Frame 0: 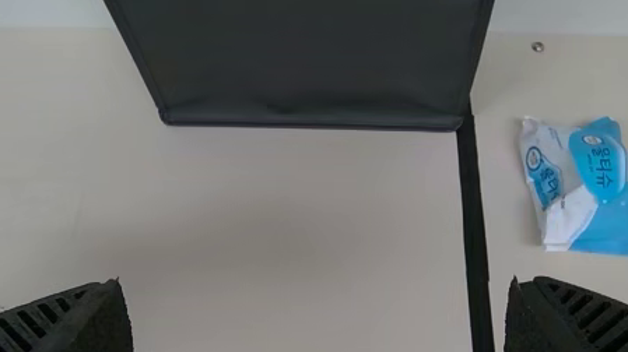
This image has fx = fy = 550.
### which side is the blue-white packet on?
Right.

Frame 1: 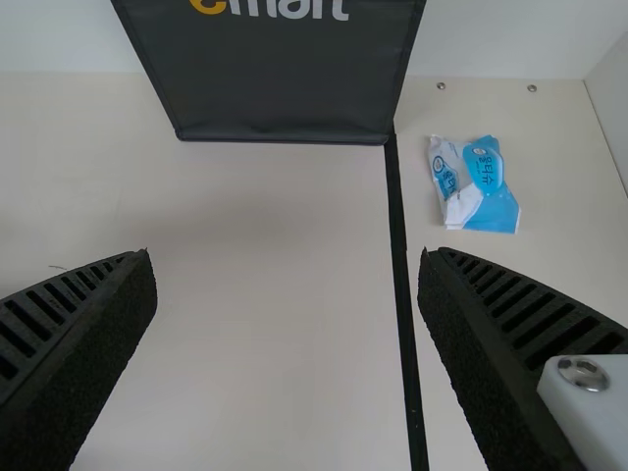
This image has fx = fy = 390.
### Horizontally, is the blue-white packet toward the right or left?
Right.

